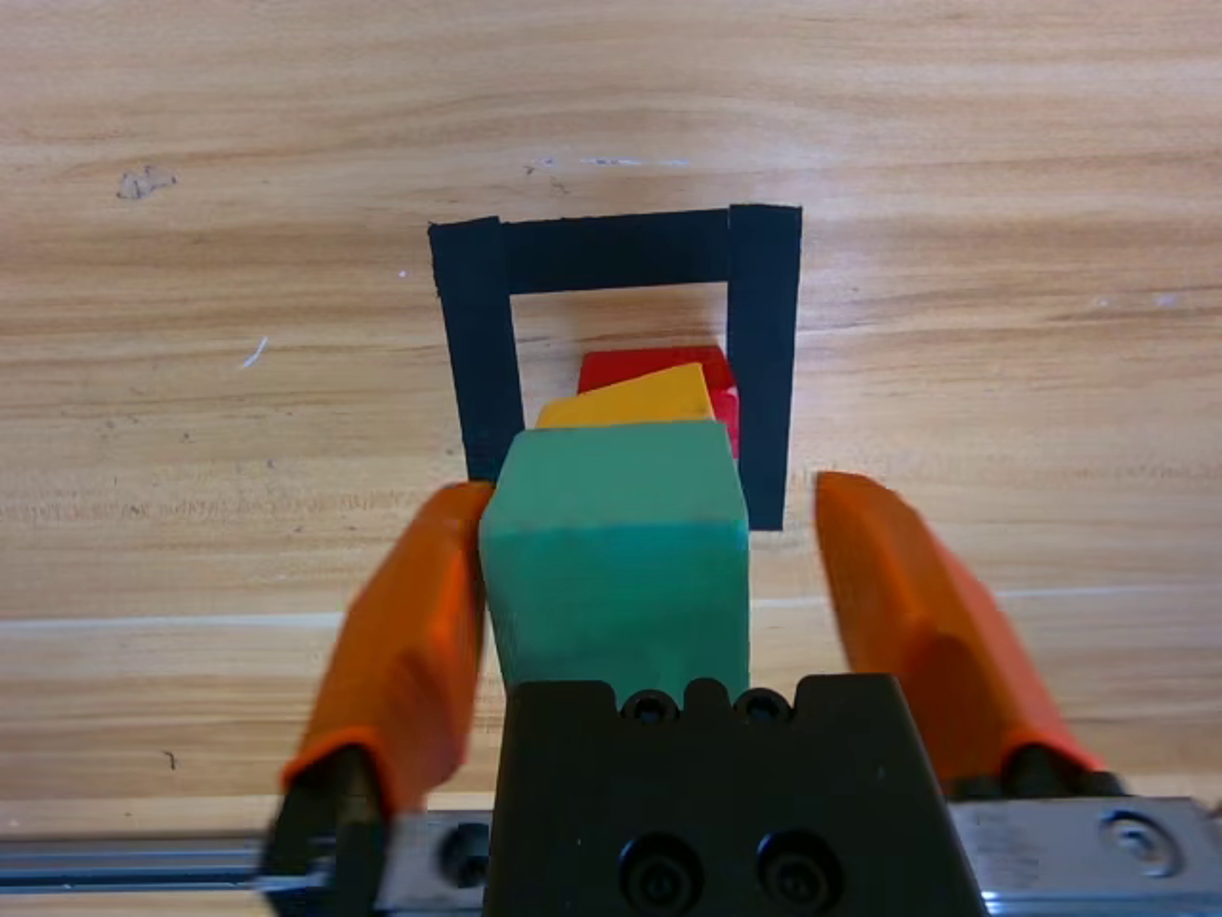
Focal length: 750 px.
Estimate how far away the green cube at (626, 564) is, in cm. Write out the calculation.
Physical size ≈ 4.1 cm
Opposite edges: (483, 572), (748, 558)
Apparent size = sqrt((748 - 483)^2 + (572 - 558)^2) = 265 px
Distance from the camera = focal length * physical size / apparent size = 750 * 4.1 / 265 = 11.6 cm
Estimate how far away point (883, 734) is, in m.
0.076
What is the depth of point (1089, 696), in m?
0.278
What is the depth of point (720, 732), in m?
0.078
